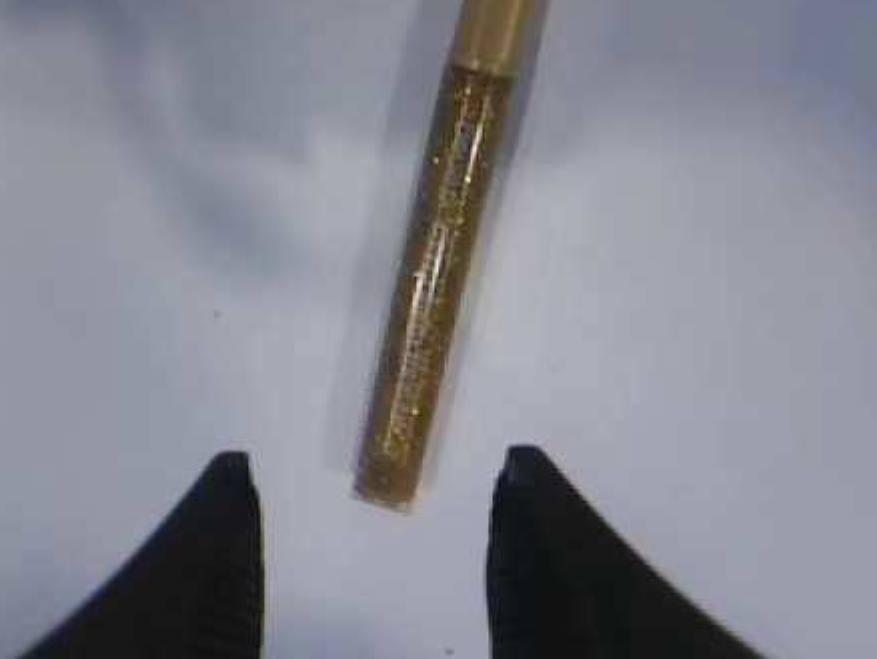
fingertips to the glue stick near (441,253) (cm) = 8.3
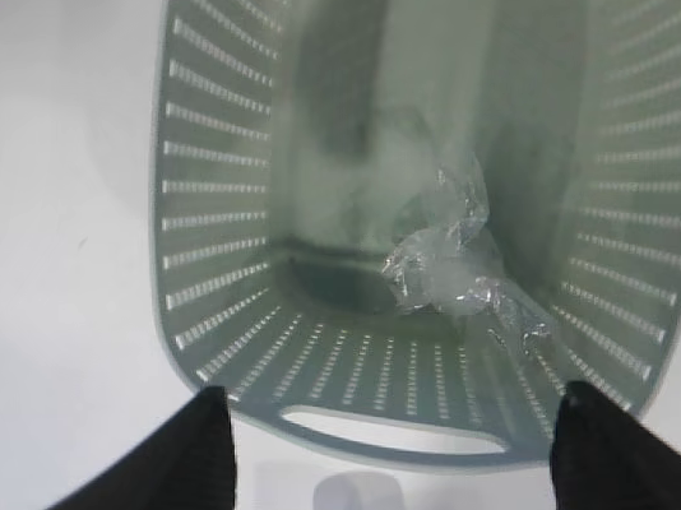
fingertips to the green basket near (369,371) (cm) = 11.1
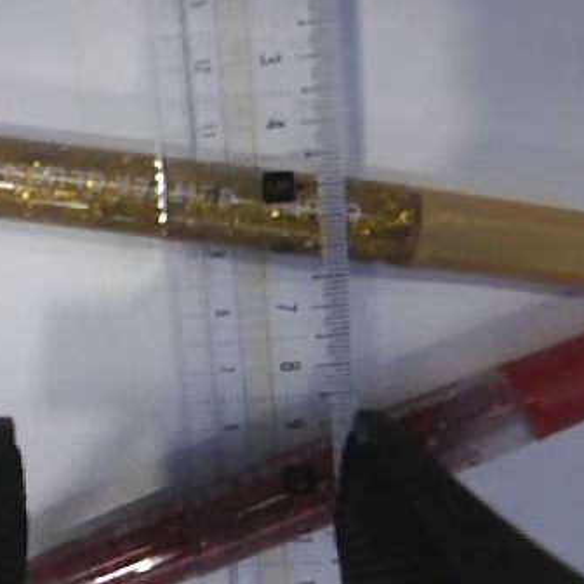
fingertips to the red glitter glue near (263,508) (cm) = 3.7
